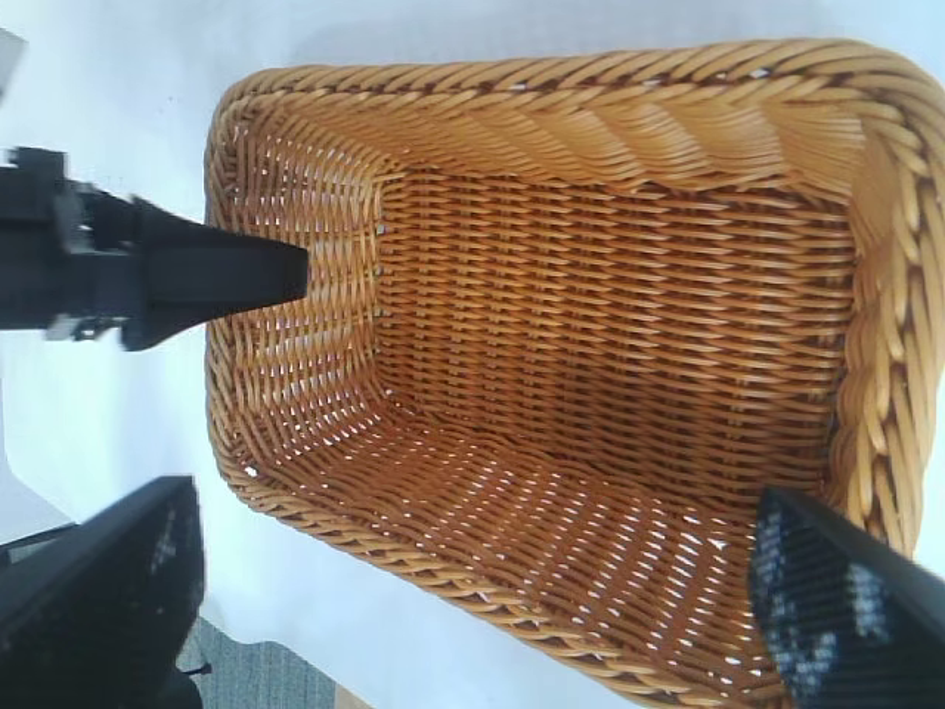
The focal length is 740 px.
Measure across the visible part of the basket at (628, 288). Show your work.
Real span ≈ 18.8 cm
Edges: (575, 58), (575, 666)
Span in the image = 666 - 58 = 608 px
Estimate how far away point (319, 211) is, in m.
0.356
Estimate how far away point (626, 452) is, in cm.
31.0
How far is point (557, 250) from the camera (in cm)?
31.5
